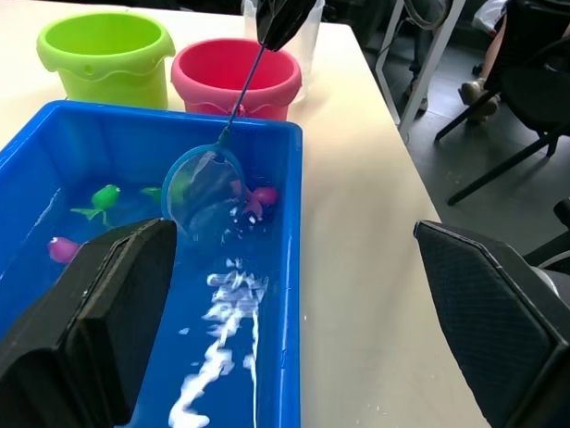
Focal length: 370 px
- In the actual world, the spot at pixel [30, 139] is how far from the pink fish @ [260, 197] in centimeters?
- Approximately 15.3 centimeters.
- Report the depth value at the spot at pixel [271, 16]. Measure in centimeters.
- Roughly 19.1 centimeters.
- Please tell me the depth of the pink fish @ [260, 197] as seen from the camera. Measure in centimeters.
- Somewhere near 27.1 centimeters.
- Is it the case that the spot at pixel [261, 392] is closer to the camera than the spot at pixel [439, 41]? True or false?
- True
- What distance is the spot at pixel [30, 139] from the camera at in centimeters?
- Looks like 22.8 centimeters.
